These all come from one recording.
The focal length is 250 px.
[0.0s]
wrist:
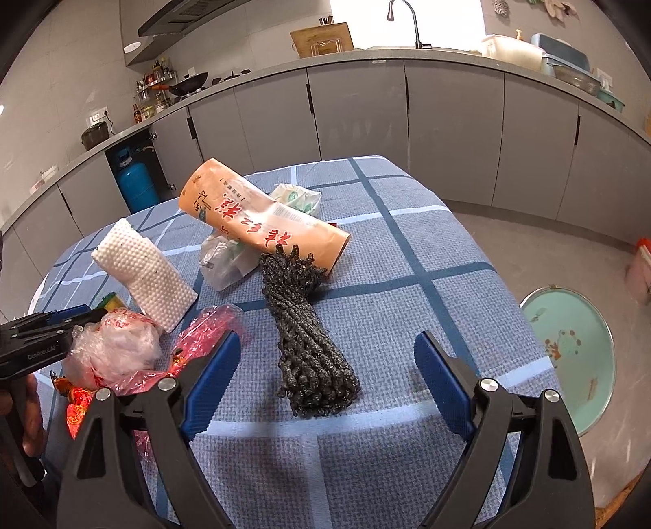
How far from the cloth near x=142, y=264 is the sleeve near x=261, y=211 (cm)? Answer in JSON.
{"estimate_cm": 11.7}

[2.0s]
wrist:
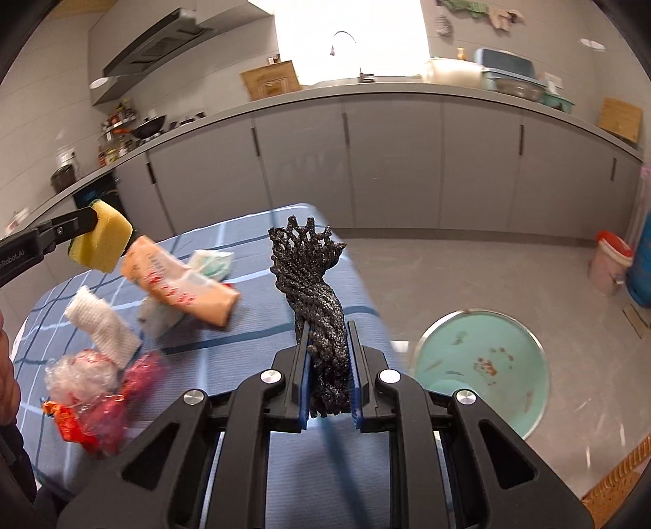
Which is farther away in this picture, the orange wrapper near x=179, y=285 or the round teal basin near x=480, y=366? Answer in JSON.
{"estimate": "round teal basin"}

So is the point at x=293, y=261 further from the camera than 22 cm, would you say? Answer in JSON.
{"estimate": false}

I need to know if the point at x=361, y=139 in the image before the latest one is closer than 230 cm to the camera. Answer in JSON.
{"estimate": true}

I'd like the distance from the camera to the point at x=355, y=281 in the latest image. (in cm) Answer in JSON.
{"estimate_cm": 30.1}

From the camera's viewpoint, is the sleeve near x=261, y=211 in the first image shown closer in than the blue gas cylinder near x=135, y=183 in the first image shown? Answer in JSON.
{"estimate": true}

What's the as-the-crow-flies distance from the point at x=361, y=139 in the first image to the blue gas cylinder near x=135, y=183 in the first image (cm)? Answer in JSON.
{"estimate_cm": 160.8}

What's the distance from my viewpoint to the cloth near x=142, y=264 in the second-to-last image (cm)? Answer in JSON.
{"estimate_cm": 17.0}

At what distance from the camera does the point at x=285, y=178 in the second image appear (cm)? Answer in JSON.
{"estimate_cm": 116.4}

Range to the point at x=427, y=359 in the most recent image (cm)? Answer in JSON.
{"estimate_cm": 35.3}

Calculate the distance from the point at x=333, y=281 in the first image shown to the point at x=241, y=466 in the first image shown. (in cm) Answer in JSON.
{"estimate_cm": 15.9}

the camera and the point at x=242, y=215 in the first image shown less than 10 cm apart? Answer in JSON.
{"estimate": false}

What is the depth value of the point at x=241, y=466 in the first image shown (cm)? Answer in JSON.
{"estimate_cm": 10.6}

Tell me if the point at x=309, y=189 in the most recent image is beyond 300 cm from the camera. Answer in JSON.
{"estimate": false}

